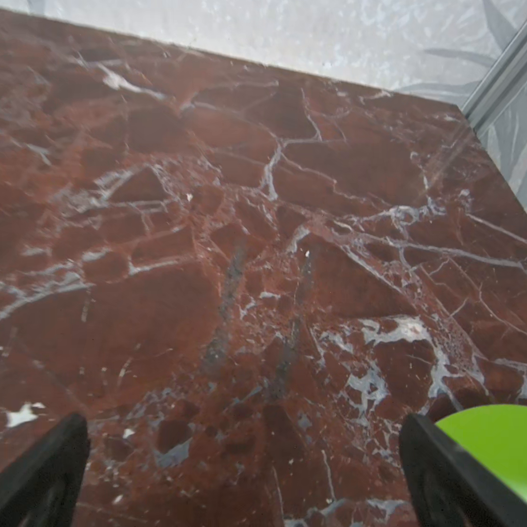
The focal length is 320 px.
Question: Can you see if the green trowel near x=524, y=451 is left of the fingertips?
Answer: No

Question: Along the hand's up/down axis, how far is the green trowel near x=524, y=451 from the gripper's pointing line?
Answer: Down by 82 millimetres

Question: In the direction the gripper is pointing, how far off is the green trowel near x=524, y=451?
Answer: ~44 millimetres

